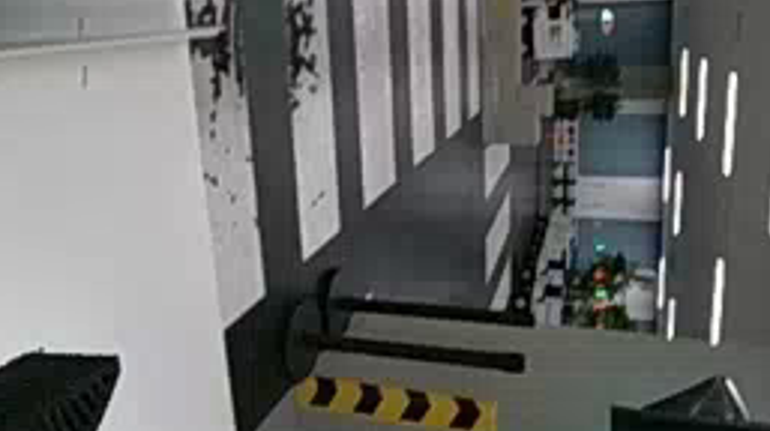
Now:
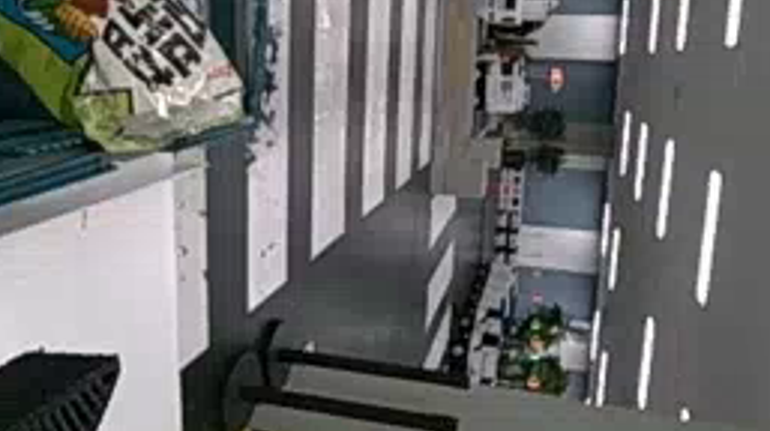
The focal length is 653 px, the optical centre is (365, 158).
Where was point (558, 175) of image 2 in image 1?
[615, 122]
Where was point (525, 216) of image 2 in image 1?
[582, 167]
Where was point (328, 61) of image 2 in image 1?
[367, 4]
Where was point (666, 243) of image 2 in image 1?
[734, 180]
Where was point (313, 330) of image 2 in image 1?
[371, 279]
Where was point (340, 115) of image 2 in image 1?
[383, 59]
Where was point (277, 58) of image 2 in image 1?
[313, 0]
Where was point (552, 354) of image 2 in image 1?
[618, 303]
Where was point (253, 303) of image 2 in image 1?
[307, 253]
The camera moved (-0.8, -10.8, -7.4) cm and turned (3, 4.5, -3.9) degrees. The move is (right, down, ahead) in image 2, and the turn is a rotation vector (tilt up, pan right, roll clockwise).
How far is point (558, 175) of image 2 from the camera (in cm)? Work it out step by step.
In image 1: (615, 122)
Lens distortion: small
Corrected for the turn = (615, 122) rotated by (-3, -4.5, 3.9) degrees = (558, 172)
Disparity in y = 172 - 175 = -3 px, too small to triangulate
Depth ~ 1470.1 cm
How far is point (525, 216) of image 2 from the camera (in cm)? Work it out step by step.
In image 1: (582, 167)
Lens distortion: small
Corrected for the turn = (582, 167) rotated by (-3, -4.5, 3.9) degrees = (525, 213)
Disparity in y = 213 - 216 = -3 px, too small to triangulate
Depth ~ 1497.5 cm
